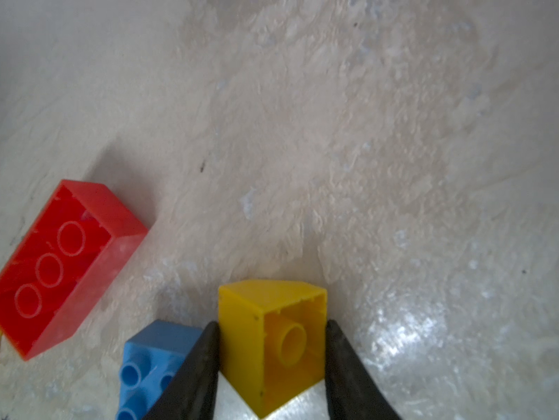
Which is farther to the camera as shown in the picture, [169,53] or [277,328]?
[169,53]

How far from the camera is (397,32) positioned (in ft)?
0.313

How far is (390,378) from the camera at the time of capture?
0.097 metres

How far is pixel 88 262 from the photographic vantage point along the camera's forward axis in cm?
9.7

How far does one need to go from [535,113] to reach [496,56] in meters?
0.024

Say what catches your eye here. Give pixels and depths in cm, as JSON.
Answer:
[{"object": "red brick", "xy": [63, 269], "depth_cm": 9.1}, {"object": "small yellow brick", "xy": [266, 356], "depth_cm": 7.6}]

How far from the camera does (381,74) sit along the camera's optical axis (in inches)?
3.78

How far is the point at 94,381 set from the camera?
114mm

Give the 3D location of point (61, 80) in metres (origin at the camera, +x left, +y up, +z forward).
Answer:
(0.110, 0.061, 0.114)

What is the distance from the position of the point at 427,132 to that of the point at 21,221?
0.198 m

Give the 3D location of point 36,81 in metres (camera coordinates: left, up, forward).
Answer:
(0.125, 0.062, 0.116)

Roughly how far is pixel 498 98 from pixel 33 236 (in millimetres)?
188

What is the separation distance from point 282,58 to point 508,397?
0.152 m

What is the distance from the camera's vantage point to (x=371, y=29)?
0.096m

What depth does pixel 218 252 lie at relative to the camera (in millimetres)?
105

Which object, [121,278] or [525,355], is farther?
[121,278]

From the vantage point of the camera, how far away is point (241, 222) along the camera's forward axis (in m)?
0.104
